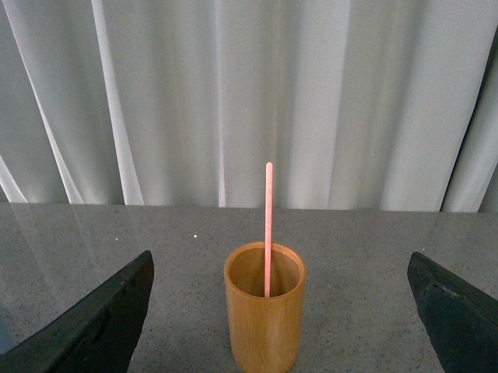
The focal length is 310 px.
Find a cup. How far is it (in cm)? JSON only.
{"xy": [263, 324], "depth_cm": 29.6}
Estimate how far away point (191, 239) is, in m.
0.562
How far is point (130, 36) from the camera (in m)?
0.483
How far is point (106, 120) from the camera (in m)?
0.606
